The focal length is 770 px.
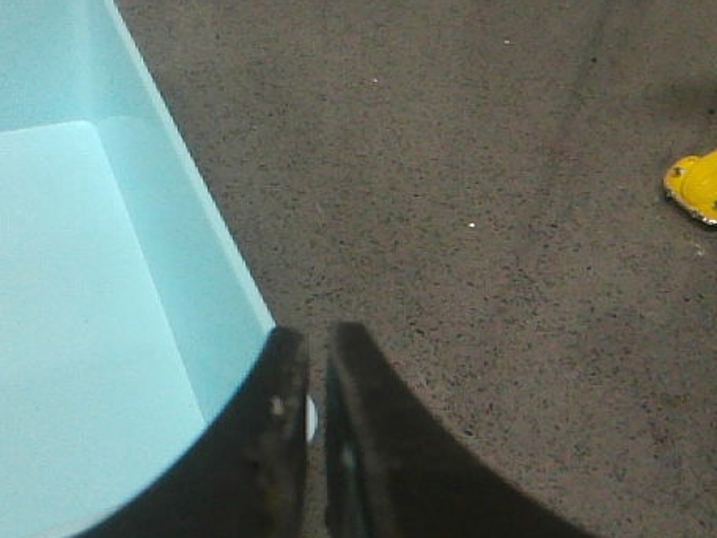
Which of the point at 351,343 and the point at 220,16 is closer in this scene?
the point at 351,343

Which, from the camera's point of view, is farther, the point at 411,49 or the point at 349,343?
the point at 411,49

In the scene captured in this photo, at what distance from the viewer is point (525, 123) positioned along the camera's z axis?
52.0 cm

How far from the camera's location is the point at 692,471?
341 mm

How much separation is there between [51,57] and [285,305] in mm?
195

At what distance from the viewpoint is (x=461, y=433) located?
13.38 inches

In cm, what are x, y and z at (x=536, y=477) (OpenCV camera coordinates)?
(7.2, 8.3, 32.9)

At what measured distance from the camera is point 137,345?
1.137 ft

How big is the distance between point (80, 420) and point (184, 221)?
0.10 m

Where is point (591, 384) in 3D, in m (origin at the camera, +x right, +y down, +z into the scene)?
(0.105, 0.052, 0.366)

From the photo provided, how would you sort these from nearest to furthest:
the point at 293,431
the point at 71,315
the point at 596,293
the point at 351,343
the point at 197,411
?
1. the point at 293,431
2. the point at 351,343
3. the point at 197,411
4. the point at 71,315
5. the point at 596,293

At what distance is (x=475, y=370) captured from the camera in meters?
0.36

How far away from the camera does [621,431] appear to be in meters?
0.35

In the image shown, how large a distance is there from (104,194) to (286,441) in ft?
1.19

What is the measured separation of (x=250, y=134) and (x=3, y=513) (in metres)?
0.26

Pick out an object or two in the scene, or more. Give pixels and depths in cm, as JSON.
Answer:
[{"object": "box", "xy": [175, 191], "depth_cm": 29.5}]

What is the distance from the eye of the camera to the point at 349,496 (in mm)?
83

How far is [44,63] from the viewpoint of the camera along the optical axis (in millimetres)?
417
